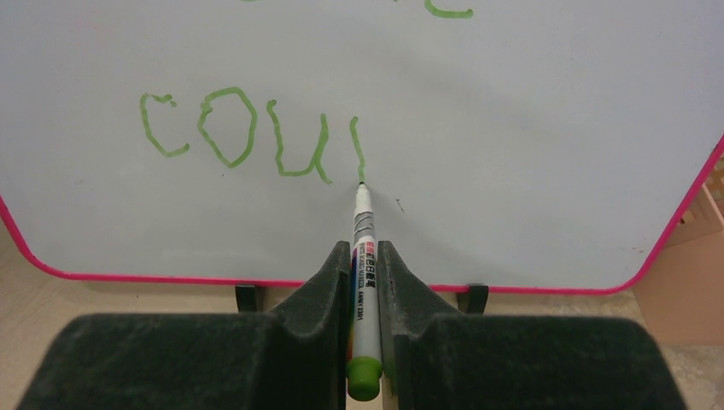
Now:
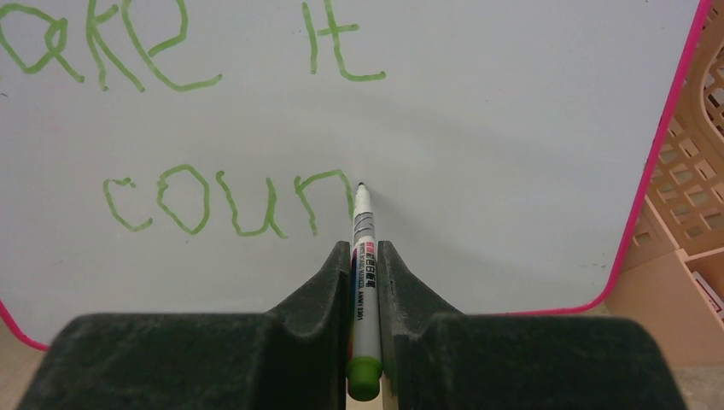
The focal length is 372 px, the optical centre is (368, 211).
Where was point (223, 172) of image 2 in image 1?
[275, 102]
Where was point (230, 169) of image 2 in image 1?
[284, 99]
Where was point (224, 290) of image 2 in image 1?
[253, 233]
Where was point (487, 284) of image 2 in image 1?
[524, 255]
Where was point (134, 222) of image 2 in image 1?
[169, 146]
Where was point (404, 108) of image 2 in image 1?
[483, 54]
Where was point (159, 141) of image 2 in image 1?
[210, 56]
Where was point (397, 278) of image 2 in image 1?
on the gripper
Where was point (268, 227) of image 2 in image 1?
[313, 169]
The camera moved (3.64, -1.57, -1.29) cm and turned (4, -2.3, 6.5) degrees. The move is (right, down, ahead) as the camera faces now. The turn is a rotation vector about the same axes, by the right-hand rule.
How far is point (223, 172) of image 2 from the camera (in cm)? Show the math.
Match in image 1: (275, 102)
Lens distortion: small
Without the rotation = (275, 102) rotated by (-4, 2.3, -6.5) degrees = (282, 141)
Shift in x = 282 - 223 = 59 px
Pixels from centre = 282 - 368 = -86 px
Depth = (focal length * move right - pixels from centre * move ahead) / shift = (372 * 3.64 - (-86) * (-1.29)) / 59 = (1354.08 - 110.94) / 59 = 1243.14 / 59 = 21.1 cm
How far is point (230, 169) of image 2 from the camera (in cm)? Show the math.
Match in image 1: (284, 99)
Lens distortion: small
Without the rotation = (284, 99) rotated by (-4, 2.3, -6.5) degrees = (291, 137)
Shift in x = 291 - 230 = 61 px
Pixels from centre = 291 - 368 = -77 px
Depth = (focal length * move right - pixels from centre * move ahead) / shift = (372 * 3.64 - (-77) * (-1.29)) / 61 = (1354.08 - 99.33) / 61 = 1254.75 / 61 = 20.6 cm
